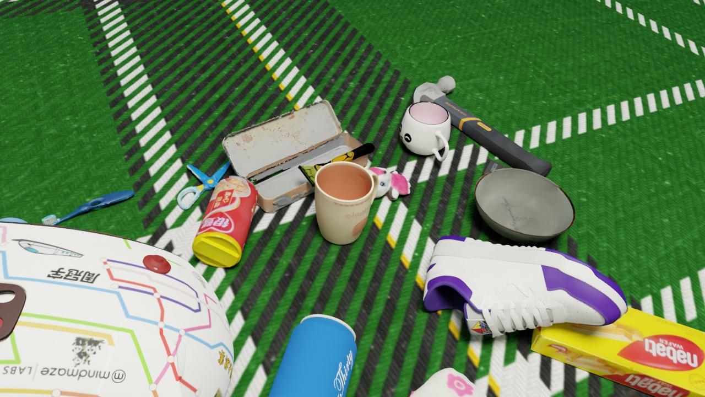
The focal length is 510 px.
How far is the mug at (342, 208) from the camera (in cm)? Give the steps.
Edge pixels: (346, 161), (346, 244)
Actual size ≈ 12.2 cm
Apparent size = 244 - 161 = 83 px
Distance from the camera = focal length * actual size / apparent size = 510 * 12.2 / 83 = 75.0 cm
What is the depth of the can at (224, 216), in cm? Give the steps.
Edge pixels: (241, 177), (211, 266)
Actual size ≈ 13.3 cm
Apparent size = sqrt((241 - 211)^2 + (266 - 177)^2) = 94 px
Distance from the camera = focal length * actual size / apparent size = 510 * 13.3 / 94 = 72.2 cm
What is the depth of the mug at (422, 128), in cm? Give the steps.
Edge pixels: (425, 101), (425, 155)
Actual size ≈ 9.5 cm
Apparent size = 155 - 101 = 54 px
Distance from the camera = focal length * actual size / apparent size = 510 * 9.5 / 54 = 89.7 cm
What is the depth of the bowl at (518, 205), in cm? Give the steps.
Edge pixels: (476, 205), (573, 205)
Actual size ≈ 15.1 cm
Apparent size = 573 - 476 = 97 px
Distance from the camera = focal length * actual size / apparent size = 510 * 15.1 / 97 = 79.4 cm
